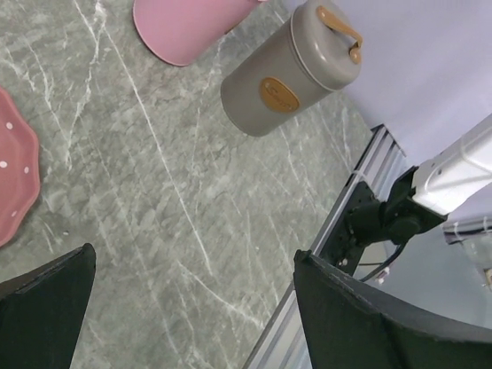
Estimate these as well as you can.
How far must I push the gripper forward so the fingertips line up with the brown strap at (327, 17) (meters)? 0.336 m
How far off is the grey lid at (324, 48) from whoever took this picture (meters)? 0.379 m
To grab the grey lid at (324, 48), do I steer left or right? Right
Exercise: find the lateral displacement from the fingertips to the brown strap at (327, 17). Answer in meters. 0.136 m right
